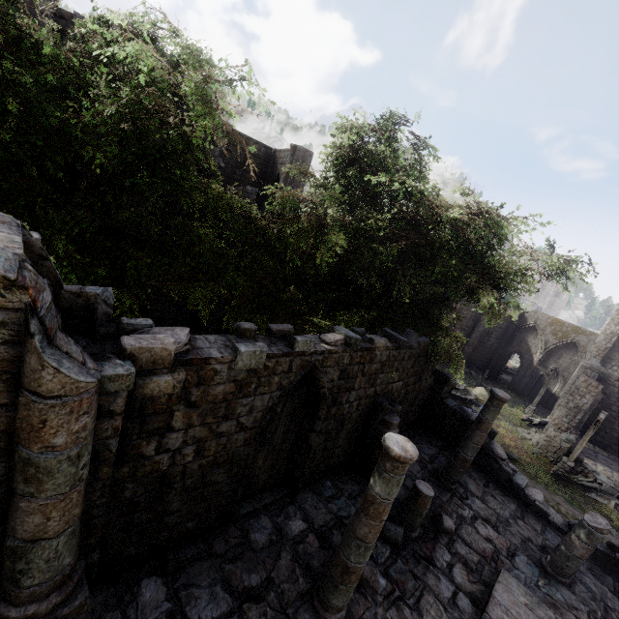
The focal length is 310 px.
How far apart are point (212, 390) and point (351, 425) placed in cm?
561

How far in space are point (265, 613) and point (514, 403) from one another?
33.6 meters

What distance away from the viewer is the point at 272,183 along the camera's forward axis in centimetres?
2586

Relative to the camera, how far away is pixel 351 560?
5711mm

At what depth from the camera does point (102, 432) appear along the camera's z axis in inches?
152

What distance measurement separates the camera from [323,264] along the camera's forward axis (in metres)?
8.44

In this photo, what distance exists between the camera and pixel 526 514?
37.3 feet

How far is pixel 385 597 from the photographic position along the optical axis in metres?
6.84

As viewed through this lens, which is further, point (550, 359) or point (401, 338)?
point (550, 359)

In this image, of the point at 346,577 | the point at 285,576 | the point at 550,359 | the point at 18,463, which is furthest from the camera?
the point at 550,359

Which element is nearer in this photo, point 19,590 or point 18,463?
point 18,463

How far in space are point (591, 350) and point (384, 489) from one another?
135 feet

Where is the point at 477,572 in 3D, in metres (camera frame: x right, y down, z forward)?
(4.54, 7.10, 8.37)

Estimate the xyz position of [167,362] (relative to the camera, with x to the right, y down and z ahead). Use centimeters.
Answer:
(-200, 74, 436)

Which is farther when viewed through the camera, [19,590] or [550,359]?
[550,359]

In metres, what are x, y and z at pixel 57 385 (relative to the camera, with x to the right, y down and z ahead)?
(-2.43, 0.73, 2.98)

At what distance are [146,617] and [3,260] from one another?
6226 millimetres

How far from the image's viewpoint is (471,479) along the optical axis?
478 inches

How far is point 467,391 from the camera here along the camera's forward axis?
89.4 ft

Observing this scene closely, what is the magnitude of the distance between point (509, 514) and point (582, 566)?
2177mm

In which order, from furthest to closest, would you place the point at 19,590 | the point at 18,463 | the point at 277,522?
the point at 277,522 > the point at 19,590 > the point at 18,463

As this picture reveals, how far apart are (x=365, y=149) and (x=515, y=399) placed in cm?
3496

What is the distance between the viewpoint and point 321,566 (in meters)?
6.98
